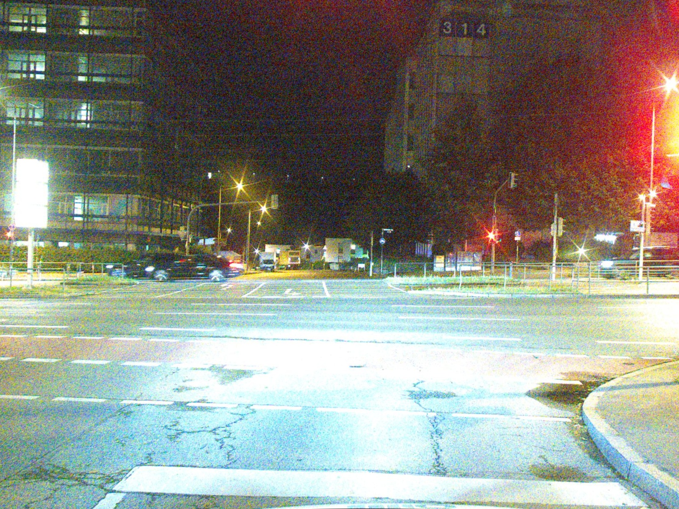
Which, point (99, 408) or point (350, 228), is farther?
point (350, 228)

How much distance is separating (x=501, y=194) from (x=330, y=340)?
137ft

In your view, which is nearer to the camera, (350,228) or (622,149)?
(622,149)

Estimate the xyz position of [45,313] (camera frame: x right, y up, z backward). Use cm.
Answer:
(-737, -141, -1749)

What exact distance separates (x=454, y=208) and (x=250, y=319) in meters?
37.0

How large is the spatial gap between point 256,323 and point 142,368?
5.90 m

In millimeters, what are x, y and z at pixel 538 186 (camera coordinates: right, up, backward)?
(15304, 4967, -52151)

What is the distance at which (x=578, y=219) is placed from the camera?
54.0 m

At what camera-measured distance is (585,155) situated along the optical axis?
5206 cm

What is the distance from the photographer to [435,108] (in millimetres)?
63098

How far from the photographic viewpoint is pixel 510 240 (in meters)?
57.8

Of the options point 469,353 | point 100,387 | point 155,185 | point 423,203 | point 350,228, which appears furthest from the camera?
point 350,228

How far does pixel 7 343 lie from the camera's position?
11349mm

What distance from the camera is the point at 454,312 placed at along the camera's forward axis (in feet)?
59.5

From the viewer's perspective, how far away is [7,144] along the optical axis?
197 ft

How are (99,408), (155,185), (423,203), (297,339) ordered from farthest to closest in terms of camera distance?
1. (155,185)
2. (423,203)
3. (297,339)
4. (99,408)

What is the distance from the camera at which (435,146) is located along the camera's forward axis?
206 feet

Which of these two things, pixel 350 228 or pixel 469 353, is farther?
pixel 350 228

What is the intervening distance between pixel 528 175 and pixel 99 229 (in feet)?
119

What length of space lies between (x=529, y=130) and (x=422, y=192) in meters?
9.75

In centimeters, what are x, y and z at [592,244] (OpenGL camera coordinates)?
(2245, 80, -6005)

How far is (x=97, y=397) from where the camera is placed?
24.0 ft

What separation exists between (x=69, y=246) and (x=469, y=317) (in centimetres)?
5858
